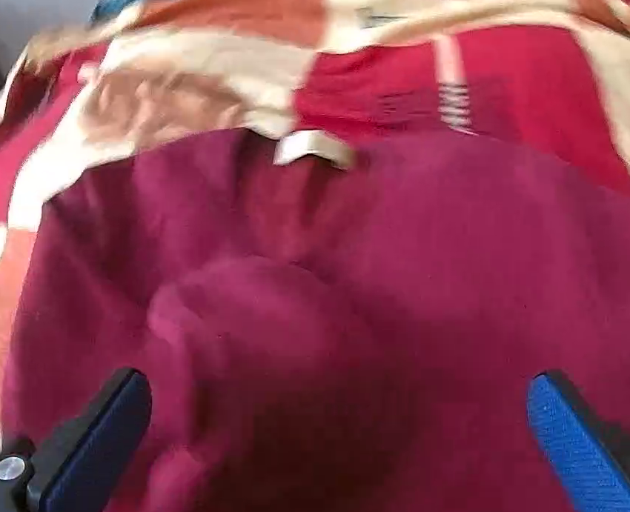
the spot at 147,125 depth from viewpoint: 14 inches.
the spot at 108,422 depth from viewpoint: 4 inches.
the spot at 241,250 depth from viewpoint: 10 inches.
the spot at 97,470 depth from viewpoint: 3 inches.
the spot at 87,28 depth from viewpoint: 20 inches.
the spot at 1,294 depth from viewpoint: 12 inches.
